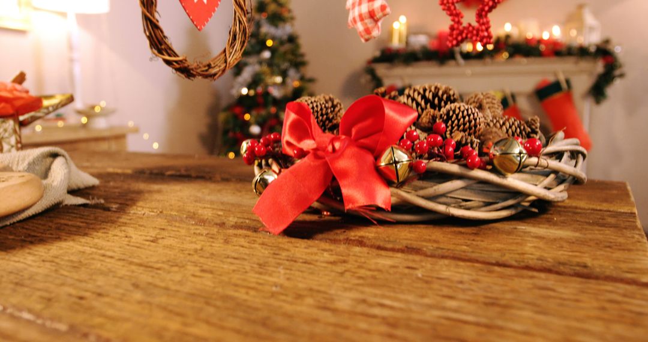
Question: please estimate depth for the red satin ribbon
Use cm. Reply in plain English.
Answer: The red satin ribbon sits 56.1 centimetres from the camera.

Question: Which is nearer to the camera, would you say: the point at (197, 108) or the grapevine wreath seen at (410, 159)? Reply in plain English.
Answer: The point at (197, 108) and the grapevine wreath seen at (410, 159) differ in depth, and the closer of them is the grapevine wreath seen at (410, 159).

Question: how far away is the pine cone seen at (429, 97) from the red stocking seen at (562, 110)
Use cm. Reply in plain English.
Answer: Measured in 3D, the distance from the red stocking seen at (562, 110) to the pine cone seen at (429, 97) is 223.6 centimetres.

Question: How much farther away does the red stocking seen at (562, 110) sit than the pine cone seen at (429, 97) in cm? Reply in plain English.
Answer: In this image, the red stocking seen at (562, 110) is behind the pine cone seen at (429, 97) by roughly 200.7 centimetres.

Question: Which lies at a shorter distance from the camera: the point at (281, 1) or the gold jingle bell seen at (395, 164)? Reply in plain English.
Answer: Looking at the point at (281, 1) and the gold jingle bell seen at (395, 164), the camera sits closer to the gold jingle bell seen at (395, 164).

